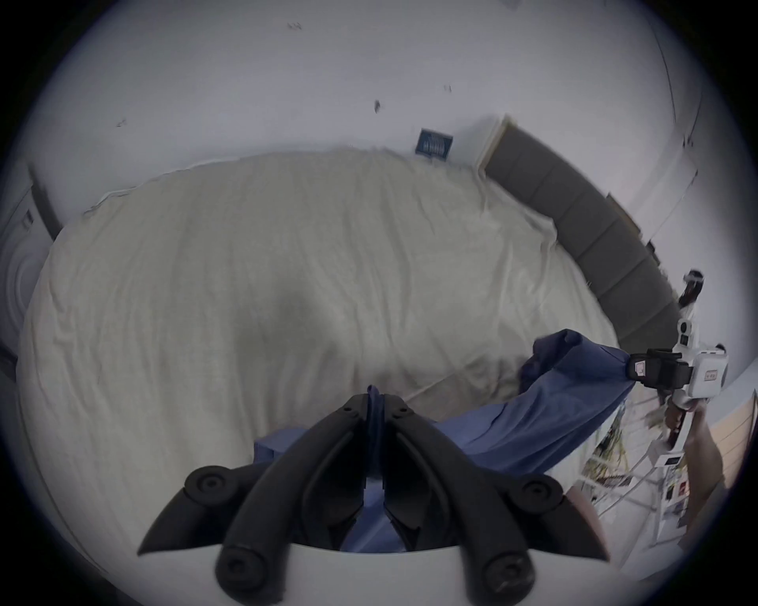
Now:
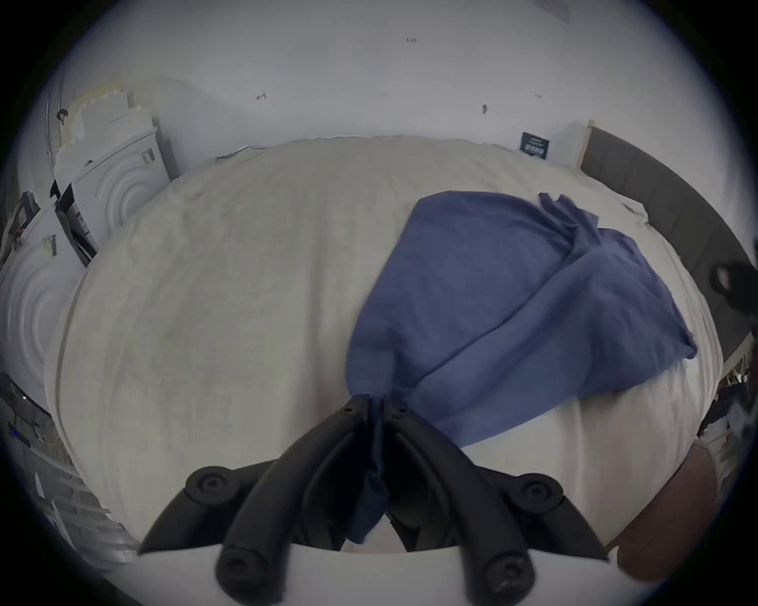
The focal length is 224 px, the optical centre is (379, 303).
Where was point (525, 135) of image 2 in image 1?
[424, 133]
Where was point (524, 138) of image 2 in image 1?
[423, 137]
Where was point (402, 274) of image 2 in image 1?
hidden
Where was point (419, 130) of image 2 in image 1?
[295, 141]
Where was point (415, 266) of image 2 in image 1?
hidden
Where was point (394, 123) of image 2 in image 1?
[267, 137]
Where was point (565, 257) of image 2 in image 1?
hidden
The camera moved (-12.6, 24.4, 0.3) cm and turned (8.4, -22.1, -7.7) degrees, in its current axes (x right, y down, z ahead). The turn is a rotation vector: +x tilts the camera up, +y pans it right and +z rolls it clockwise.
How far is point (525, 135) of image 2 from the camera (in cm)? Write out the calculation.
In image 1: (424, 133)
Lens distortion: too large to triangulate
Depth by eye ≈ 71.7 cm
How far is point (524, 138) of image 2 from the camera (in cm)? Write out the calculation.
In image 1: (423, 137)
Lens distortion: too large to triangulate
Depth by eye ≈ 73.0 cm
